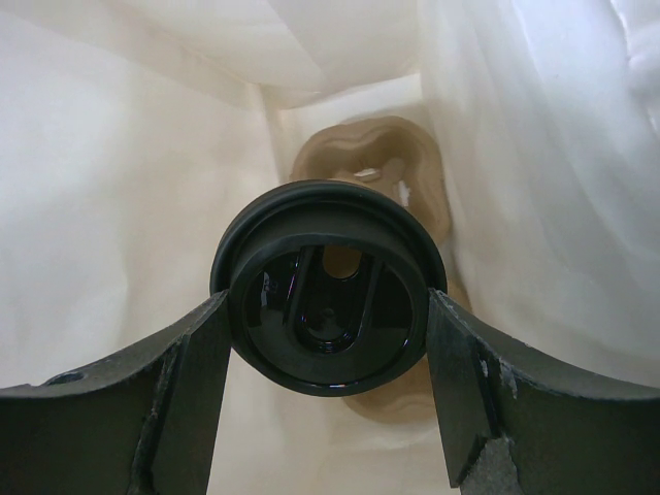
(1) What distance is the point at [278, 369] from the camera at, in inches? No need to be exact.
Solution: 6 inches.
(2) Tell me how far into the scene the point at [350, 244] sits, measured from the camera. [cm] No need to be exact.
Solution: 13 centimeters.
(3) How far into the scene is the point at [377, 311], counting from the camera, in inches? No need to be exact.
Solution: 6 inches.
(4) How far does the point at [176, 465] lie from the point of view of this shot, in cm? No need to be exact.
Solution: 9 centimeters.
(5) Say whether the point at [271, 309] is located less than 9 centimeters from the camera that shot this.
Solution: Nope.
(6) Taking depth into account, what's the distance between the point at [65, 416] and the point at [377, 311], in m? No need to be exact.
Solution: 0.10 meters.
